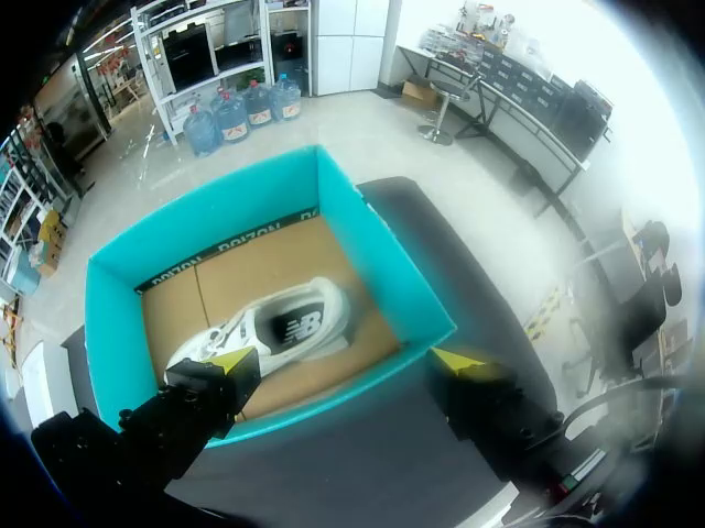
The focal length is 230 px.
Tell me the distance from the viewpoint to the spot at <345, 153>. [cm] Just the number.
169

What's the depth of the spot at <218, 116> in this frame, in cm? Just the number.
144

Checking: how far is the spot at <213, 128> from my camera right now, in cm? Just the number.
150

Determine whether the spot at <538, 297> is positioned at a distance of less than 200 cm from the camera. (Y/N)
Y

